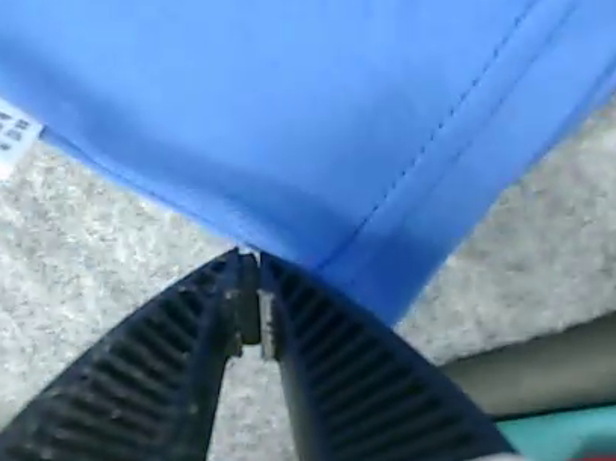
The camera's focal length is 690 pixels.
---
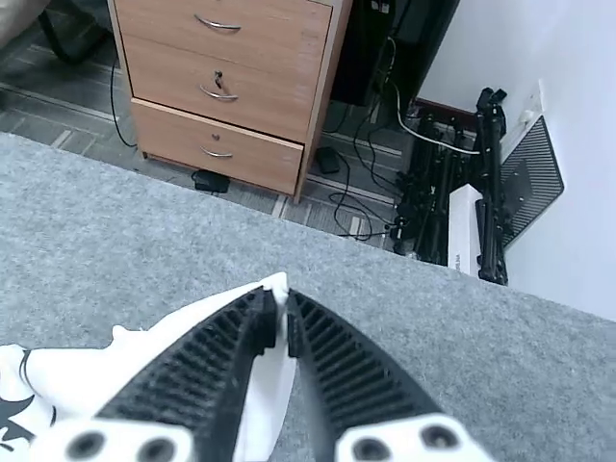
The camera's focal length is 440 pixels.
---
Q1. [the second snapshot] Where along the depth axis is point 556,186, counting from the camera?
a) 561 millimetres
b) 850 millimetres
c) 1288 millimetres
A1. b

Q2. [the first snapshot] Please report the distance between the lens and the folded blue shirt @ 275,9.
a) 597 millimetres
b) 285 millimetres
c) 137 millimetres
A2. c

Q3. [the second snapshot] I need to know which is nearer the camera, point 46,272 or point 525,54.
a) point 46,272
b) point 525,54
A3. a

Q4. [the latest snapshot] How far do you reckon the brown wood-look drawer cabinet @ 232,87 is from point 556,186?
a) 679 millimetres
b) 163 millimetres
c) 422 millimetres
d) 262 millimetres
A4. a

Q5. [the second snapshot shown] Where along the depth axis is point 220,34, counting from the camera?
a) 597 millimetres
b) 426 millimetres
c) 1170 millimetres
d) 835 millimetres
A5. d

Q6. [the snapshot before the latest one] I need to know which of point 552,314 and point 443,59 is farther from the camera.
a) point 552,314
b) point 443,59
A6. a

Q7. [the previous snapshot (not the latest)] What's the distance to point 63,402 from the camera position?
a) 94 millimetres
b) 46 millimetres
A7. a

